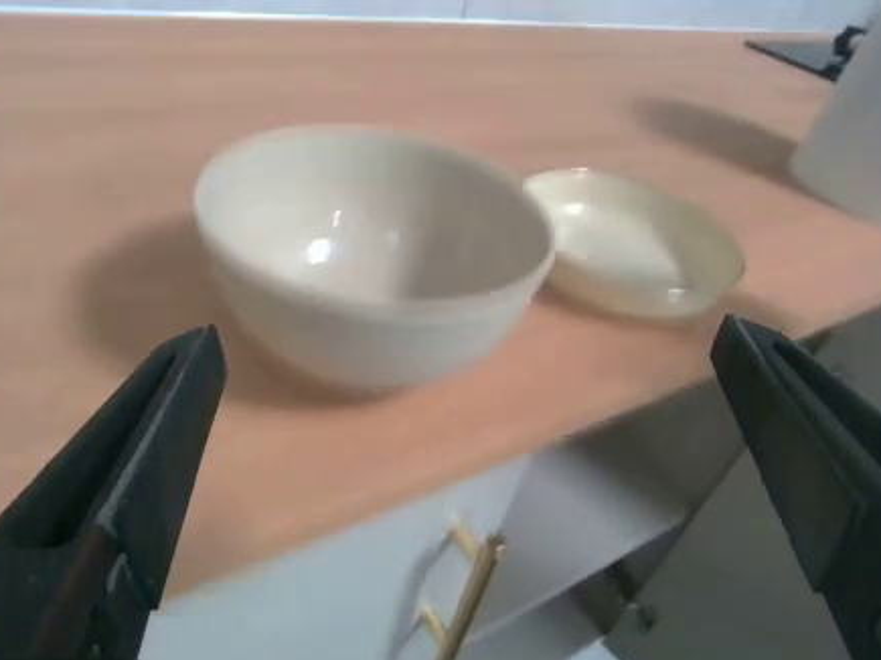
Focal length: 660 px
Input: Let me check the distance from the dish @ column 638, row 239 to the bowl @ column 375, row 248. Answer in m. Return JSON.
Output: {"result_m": 0.205}
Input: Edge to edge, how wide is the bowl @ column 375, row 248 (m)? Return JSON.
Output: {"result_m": 0.131}
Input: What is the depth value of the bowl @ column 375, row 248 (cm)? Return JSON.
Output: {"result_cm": 32.8}
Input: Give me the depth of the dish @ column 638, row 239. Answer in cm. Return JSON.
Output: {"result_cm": 44.2}
